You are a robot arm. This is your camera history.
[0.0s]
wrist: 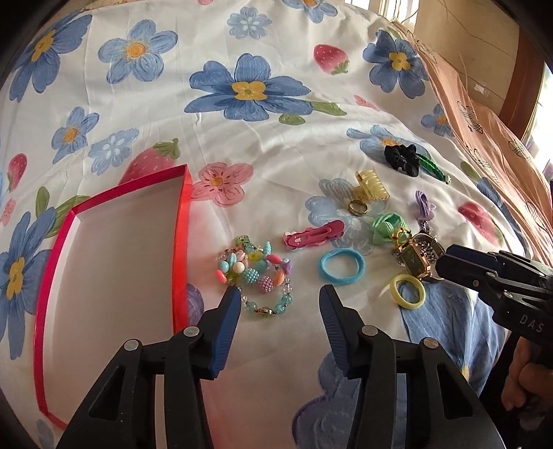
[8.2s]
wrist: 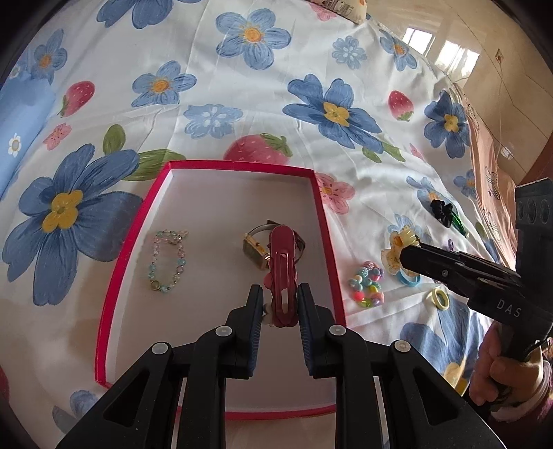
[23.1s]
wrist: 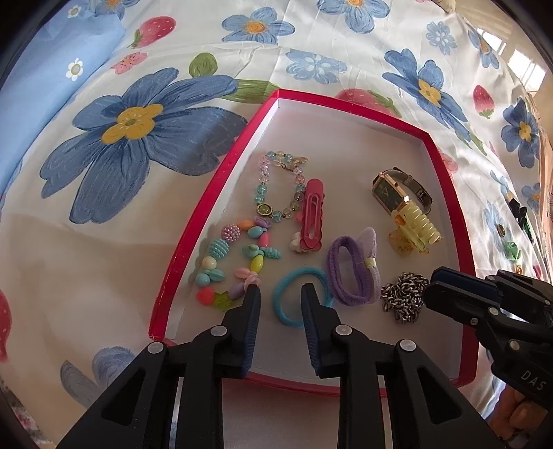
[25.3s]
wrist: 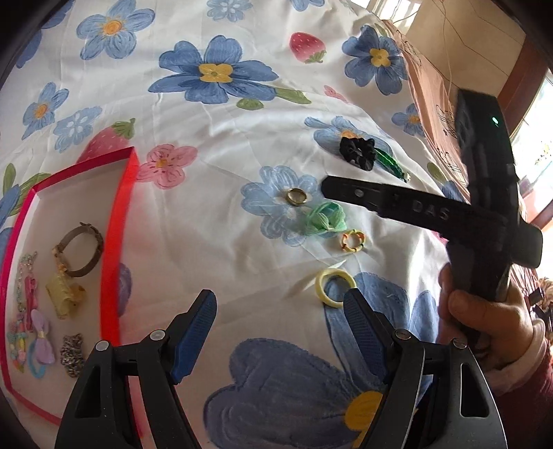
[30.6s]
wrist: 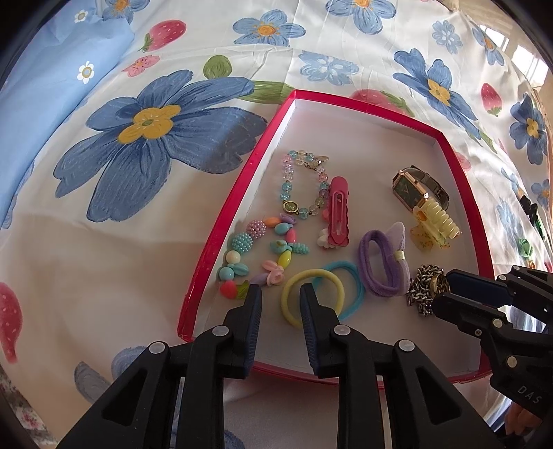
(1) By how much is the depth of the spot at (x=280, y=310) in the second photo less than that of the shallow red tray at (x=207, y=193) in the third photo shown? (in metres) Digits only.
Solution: 0.025
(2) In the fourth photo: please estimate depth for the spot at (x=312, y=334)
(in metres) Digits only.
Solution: 0.145
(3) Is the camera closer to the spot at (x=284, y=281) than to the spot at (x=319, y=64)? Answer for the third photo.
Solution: Yep
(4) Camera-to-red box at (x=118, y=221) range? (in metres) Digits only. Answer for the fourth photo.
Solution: 0.150
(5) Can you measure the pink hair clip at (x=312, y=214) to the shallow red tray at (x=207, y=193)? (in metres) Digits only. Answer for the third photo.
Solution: 0.075
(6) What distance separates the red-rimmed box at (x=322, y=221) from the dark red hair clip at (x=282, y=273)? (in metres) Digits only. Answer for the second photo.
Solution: 0.132
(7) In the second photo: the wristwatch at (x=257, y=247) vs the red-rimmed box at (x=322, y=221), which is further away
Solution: red-rimmed box
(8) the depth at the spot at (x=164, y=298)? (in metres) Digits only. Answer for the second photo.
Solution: 0.176
